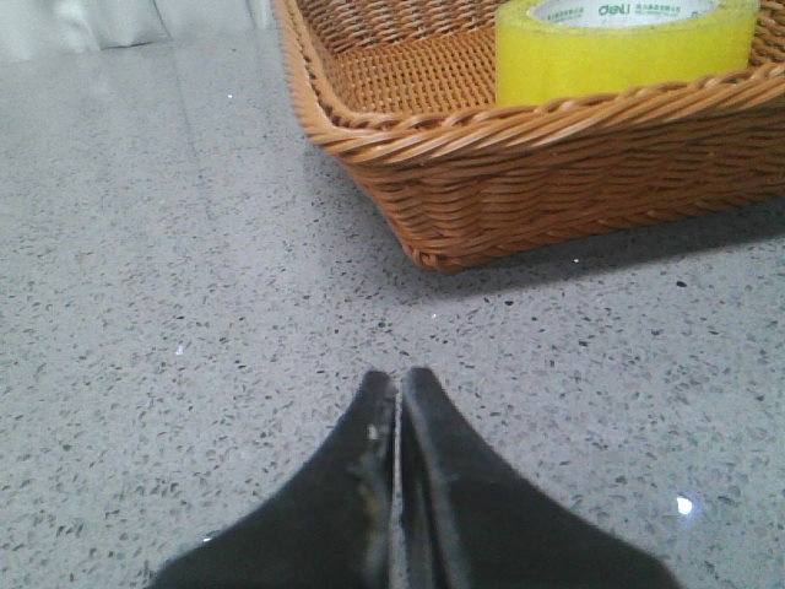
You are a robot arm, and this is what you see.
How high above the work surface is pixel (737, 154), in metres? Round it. 0.04 m
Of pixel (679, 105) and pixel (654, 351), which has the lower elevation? pixel (654, 351)
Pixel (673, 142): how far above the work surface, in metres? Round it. 0.05 m
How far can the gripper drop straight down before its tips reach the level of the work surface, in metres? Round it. 0.04 m
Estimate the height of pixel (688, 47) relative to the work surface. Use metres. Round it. 0.06 m
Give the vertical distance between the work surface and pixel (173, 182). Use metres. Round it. 0.00 m
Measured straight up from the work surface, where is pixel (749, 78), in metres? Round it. 0.07 m
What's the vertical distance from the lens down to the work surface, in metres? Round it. 0.13 m
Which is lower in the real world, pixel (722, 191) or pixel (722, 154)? pixel (722, 191)
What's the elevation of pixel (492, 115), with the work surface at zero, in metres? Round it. 0.07 m
